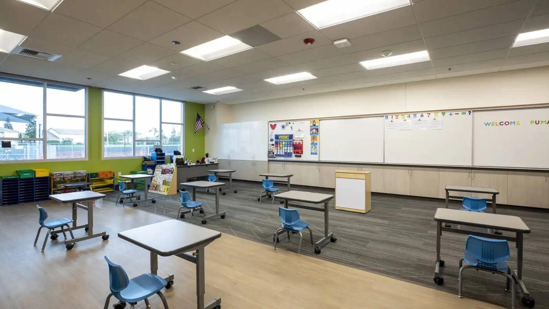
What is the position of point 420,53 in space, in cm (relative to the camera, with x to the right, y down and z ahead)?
(305, -212, 548)

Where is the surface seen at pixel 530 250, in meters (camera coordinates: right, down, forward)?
(3.79, 1.42, 3.87)

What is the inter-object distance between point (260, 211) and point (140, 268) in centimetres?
325

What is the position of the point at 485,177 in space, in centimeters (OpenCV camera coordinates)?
(549, 59, 682)

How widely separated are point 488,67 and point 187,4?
22.4ft

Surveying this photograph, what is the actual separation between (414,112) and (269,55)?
15.9 ft

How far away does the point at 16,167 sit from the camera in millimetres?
7066

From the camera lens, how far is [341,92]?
898 cm

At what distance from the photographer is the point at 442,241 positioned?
4.25 m

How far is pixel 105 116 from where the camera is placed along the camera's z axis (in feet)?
28.6

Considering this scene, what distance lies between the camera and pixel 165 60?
18.6 ft

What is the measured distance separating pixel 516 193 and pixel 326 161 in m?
5.02

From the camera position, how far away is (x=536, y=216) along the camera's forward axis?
579 centimetres

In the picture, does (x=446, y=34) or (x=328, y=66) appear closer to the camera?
(x=446, y=34)

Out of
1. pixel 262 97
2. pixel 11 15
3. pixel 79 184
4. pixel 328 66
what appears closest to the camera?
pixel 11 15

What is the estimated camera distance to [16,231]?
4.70 metres

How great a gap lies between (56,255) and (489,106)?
9.57 meters

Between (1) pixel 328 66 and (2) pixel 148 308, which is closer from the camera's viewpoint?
(2) pixel 148 308

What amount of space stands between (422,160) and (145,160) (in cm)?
931

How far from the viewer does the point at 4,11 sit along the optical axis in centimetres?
358

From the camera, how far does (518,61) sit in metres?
5.77

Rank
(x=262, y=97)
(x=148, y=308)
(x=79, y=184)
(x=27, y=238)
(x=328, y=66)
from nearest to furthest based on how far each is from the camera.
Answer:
1. (x=148, y=308)
2. (x=27, y=238)
3. (x=328, y=66)
4. (x=79, y=184)
5. (x=262, y=97)

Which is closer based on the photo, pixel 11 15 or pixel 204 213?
pixel 11 15
